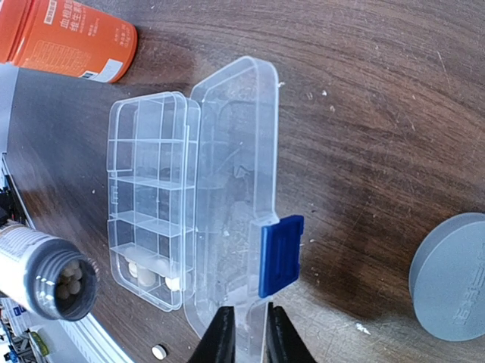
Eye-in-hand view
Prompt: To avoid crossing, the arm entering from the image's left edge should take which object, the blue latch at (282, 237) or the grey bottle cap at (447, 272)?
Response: The blue latch

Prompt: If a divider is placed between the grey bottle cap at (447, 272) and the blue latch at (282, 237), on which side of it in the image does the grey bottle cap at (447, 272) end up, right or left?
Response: Right

